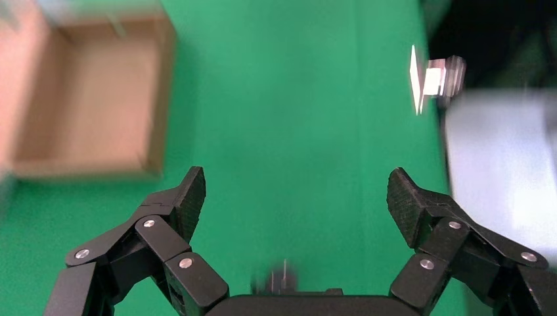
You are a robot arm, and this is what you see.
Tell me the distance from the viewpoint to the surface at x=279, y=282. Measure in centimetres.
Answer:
In this image, the depth of the surface at x=279, y=282 is roughly 34.3 cm.
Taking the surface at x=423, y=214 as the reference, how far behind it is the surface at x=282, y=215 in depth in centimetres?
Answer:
Depth-wise, the surface at x=282, y=215 exceeds the surface at x=423, y=214 by 24.4 cm.
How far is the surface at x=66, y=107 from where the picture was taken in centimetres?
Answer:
The surface at x=66, y=107 lies at roughly 42.0 cm from the camera.
